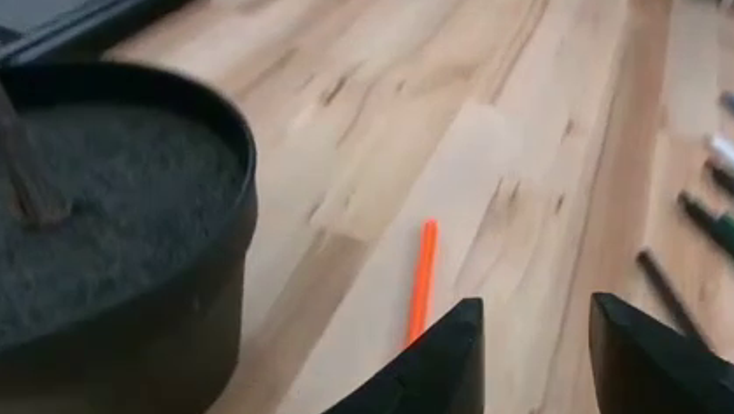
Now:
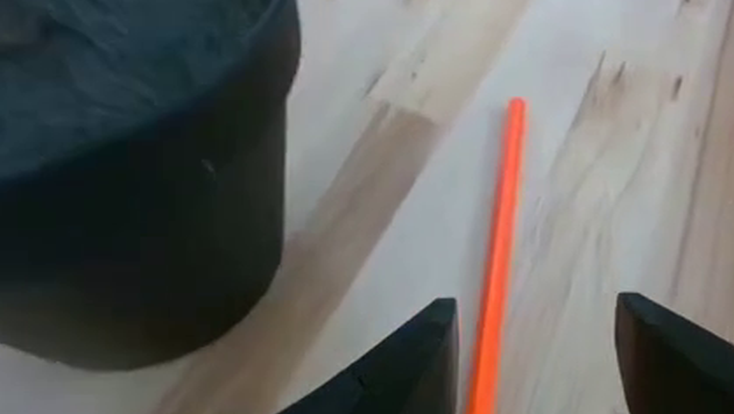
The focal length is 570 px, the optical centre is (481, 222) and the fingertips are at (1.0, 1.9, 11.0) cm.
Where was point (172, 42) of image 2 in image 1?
[167, 213]
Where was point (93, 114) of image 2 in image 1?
[115, 270]
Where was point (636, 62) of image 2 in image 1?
[527, 184]
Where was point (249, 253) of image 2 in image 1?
[216, 356]
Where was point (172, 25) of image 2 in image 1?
[167, 200]
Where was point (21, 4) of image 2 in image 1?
[60, 191]
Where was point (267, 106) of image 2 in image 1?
[237, 256]
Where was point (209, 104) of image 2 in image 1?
[202, 263]
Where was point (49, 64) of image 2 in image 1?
[80, 235]
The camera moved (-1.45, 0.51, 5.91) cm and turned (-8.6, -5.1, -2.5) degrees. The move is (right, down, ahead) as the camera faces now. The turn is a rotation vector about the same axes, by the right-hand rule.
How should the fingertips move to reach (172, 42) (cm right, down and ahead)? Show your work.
Match in image 1: (167, 213)
Lens distortion: small
Corrected for the turn = (167, 213) rotated by (8.6, 5.1, 2.5) degrees = (229, 117)
Parallax in y = 117 - 42 = 75 px
Pixels from centre = 117 - 222 = -105 px
Depth = (focal length · move down - pixels from centre · move ahead) / parallax = (570 · 0.51 - (-105) · 5.91) / 75 = (290.7 - (-620.55)) / 75 = 911.25 / 75 = 12.2 cm
Right of the camera = (x - centre x) · depth / focal length = (172 - 481) · 12.2 / 570 = -6.6 cm
Down from the camera = (y - centre y) · depth / focal length = (42 - 222) · 12.2 / 570 = -3.9 cm
Offset = (right, down, depth) - fingertips = (-6.6, -3.9, 12.2) - (1.0, 1.9, 11.0) = (-7.6, -5.8, 1.2) cm
Is that point where the fingertips would close? no
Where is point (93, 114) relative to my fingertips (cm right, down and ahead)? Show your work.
Match in image 1: (115, 270)
Lens distortion: small
Corrected for the turn = (115, 270) rotated by (8.6, 5.1, 2.5) degrees = (183, 170)
Parallax in x = 183 - 93 = 90 px
Pixels from centre = 183 - 481 = -298 px
Depth = (focal length · move right - pixels from centre · move ahead) / parallax = (570 · (-1.45) - (-298) · 5.91) / 90 = (-826.5 - (-1761.18)) / 90 = 934.68 / 90 = 10.4 cm
Right of the camera = (x - centre x) · depth / focal length = (93 - 481) · 10.4 / 570 = -7.1 cm
Down from the camera = (y - centre y) · depth / focal length = (114 - 222) · 10.4 / 570 = -2.0 cm
Offset = (right, down, depth) - fingertips = (-7.1, -2.0, 10.4) - (1.0, 1.9, 11.0) = (-8.1, -3.9, -0.6) cm
Is that point where the fingertips would close? no
